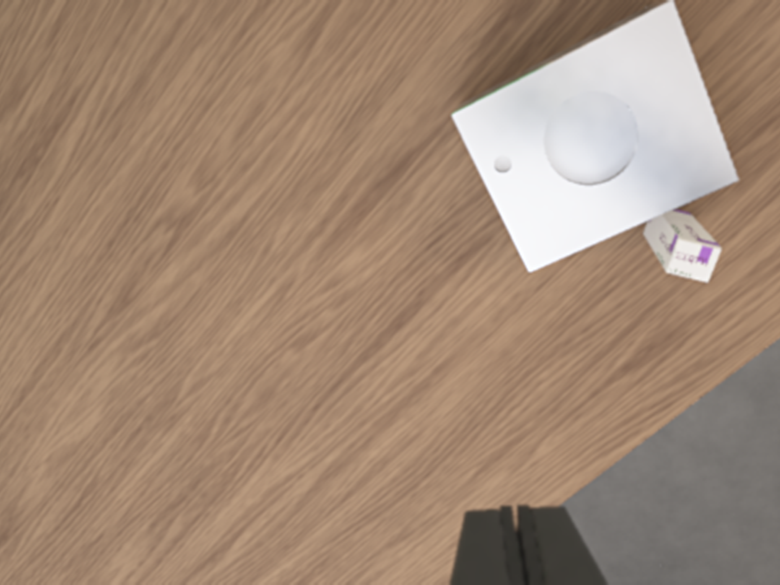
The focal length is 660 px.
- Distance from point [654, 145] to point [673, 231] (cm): 4 cm
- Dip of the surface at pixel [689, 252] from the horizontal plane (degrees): 1 degree
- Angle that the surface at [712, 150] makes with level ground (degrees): 0 degrees
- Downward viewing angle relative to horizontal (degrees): 65 degrees
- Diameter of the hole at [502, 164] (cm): 1 cm
